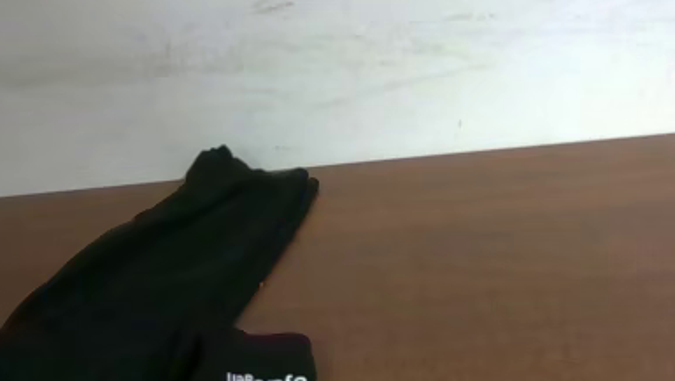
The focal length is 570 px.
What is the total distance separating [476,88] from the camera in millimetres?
606

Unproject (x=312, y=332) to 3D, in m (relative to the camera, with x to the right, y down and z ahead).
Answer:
(-0.016, 0.097, 0.383)

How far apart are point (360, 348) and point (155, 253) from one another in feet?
0.601

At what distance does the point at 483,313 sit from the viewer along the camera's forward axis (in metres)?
0.386

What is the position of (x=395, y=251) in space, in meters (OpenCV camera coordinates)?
(0.048, 0.051, 0.466)

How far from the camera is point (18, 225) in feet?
1.868

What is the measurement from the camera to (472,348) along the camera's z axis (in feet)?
1.163

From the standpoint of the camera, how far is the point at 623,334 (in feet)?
1.158

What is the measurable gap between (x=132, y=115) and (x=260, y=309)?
0.299 meters

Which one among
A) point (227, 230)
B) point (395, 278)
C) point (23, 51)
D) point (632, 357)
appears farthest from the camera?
point (23, 51)

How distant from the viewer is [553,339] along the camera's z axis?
354 millimetres

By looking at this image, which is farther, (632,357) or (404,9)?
(404,9)

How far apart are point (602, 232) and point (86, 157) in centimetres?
51.9

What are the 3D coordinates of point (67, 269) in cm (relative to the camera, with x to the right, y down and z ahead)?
(-20.6, 6.1, 43.7)

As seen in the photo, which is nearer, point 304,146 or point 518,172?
point 518,172

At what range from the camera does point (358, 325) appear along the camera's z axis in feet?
1.267

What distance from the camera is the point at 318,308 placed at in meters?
0.407

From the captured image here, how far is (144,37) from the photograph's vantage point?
572mm

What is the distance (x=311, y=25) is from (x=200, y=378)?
0.374 meters

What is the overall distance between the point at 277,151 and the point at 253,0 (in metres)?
0.156

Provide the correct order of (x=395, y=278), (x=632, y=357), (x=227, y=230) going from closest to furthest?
(x=632, y=357) → (x=395, y=278) → (x=227, y=230)

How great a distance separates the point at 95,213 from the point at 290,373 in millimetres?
342

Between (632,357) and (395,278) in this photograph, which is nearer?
(632,357)
